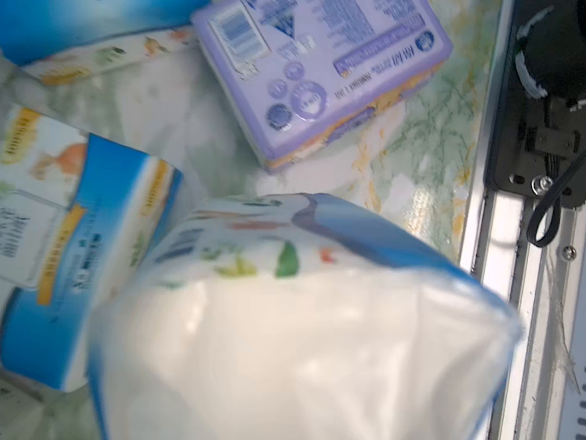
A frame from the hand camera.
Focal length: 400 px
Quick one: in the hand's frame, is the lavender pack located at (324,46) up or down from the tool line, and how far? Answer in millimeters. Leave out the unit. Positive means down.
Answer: -61
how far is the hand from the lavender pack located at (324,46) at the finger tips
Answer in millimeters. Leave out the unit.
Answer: 199
